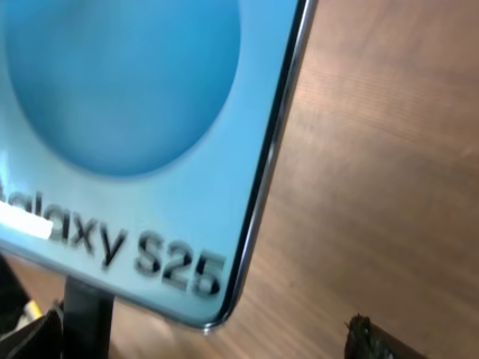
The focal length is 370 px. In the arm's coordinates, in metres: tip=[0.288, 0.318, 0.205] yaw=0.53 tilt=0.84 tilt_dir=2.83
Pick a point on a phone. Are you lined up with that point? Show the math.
Phone: pixel (131, 90)
Spot straight below the gripper: (379, 287)
Error right in the image ~ 0.010 m, ignoring height (the point only appears left of the landing spot because of the viewpoint)
Error up in the image ~ 0.050 m
Image right, in the arm's axes = (cos(yaw), sin(yaw)) = (cos(0.53), sin(0.53)) = (0.863, 0.506)
Image up, in the arm's axes = (-sin(yaw), cos(yaw)) = (-0.506, 0.863)
Move = error right * image right + error up * image up = 0.010 * (0.863, 0.506) + 0.050 * (-0.506, 0.863) = (-0.017, 0.048) m
Goal = tip + move = (0.288, 0.318) + (-0.017, 0.048) = (0.271, 0.366) m
Length of the move = sqrt((-0.017)**2 + 0.048**2) = 0.051 m
Lined up (within 0.02 m)? 0.051 >= 0.02, so no
